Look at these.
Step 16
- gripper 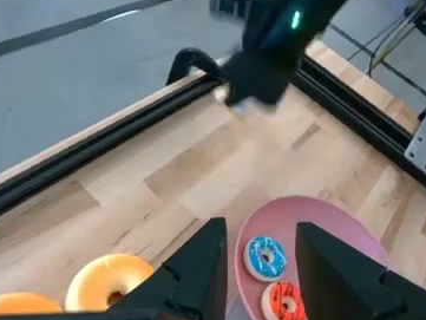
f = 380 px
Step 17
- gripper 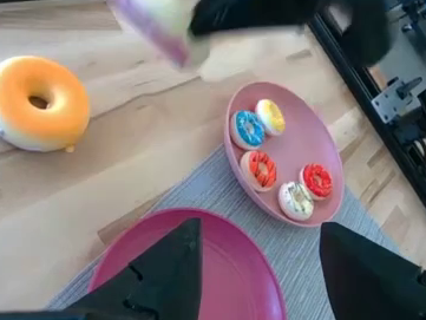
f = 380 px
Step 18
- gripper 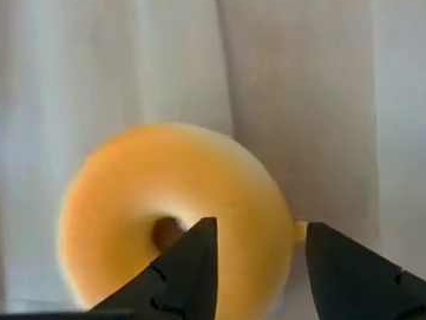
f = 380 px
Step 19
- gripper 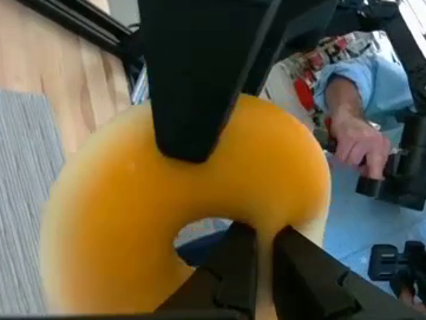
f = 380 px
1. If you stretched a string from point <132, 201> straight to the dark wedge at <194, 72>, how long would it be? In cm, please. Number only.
3.3
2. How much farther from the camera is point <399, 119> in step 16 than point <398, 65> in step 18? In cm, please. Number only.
54.2
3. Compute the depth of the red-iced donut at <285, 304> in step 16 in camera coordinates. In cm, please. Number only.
37.1
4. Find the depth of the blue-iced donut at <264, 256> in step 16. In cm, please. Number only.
40.4
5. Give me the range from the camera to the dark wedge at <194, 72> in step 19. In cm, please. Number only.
8.2
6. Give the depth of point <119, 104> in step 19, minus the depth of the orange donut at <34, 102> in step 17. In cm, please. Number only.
31.8
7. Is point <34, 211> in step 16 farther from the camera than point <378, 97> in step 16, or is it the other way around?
point <378, 97> in step 16
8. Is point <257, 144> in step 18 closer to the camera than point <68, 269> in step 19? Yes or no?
no
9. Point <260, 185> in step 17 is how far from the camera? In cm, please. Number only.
42.8
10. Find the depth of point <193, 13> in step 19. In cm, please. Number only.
7.8
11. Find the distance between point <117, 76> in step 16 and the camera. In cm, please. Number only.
180.4
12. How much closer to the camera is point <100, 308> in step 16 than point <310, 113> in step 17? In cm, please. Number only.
21.8
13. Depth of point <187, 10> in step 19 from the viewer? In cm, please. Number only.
7.8
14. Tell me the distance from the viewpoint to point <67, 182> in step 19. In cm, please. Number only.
9.2
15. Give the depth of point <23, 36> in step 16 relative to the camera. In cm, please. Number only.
178.7
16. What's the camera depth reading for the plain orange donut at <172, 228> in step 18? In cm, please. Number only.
13.9
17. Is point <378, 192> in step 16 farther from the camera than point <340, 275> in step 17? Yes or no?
yes
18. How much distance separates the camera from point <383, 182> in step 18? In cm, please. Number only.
13.3
